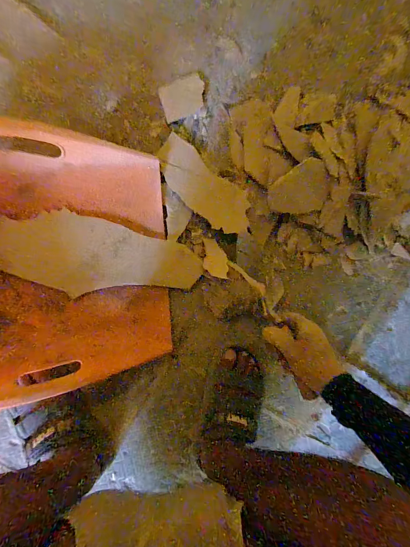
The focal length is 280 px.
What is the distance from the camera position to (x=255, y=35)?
520 millimetres

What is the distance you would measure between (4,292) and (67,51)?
41.9 centimetres

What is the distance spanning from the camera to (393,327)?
0.61 metres

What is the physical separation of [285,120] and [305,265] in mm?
286

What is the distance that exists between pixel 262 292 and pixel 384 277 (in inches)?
11.31

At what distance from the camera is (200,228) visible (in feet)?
1.70

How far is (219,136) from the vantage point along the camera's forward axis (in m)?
0.52

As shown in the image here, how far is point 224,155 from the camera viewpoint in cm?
52.4

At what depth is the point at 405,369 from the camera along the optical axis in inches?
23.92

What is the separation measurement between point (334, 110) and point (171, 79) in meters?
0.32

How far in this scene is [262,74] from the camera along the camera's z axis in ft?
1.74

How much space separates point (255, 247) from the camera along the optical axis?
0.53 meters

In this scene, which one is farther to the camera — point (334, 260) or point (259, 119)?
point (334, 260)

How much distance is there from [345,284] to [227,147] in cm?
37.2

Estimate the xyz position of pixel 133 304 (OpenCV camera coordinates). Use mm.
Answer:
(-134, 59, 519)

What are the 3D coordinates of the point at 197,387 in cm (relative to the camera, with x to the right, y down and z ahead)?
(-1.5, 21.7, 52.7)

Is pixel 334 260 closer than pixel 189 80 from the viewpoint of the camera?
No

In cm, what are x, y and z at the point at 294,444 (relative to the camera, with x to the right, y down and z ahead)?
(18.5, 35.4, 57.5)

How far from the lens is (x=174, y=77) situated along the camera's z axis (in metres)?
0.51

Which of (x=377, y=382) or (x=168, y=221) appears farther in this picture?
(x=377, y=382)

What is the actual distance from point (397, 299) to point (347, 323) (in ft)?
0.39
